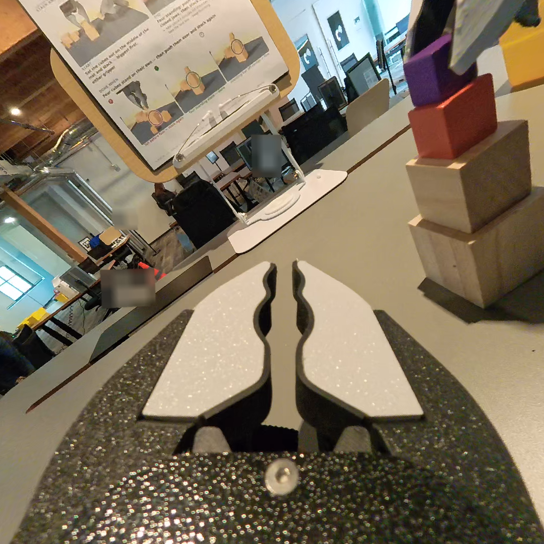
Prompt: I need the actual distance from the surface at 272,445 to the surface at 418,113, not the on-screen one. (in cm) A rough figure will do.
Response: 20 centimeters

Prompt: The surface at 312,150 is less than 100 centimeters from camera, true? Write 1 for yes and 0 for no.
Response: 0

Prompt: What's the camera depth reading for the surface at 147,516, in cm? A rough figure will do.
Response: 4 centimeters

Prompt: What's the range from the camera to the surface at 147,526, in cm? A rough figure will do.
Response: 4 centimeters

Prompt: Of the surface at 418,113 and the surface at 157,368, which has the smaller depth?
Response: the surface at 157,368

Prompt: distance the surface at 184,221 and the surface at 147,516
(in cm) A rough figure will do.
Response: 282 centimeters

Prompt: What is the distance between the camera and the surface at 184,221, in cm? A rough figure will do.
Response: 270 centimeters

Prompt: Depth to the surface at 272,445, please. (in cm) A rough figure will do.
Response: 17 centimeters

